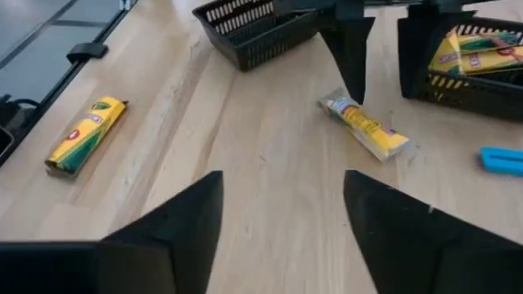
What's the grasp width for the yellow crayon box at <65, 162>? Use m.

That'd be about 0.031 metres.

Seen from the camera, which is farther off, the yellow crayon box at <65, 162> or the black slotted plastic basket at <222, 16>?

The black slotted plastic basket sits farther back.

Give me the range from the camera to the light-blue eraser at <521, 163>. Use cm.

Approximately 26.6 centimetres.

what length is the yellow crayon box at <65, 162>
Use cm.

It comes to about 10.5 centimetres.

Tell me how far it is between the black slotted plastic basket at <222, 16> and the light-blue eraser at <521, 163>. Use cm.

37.8 centimetres

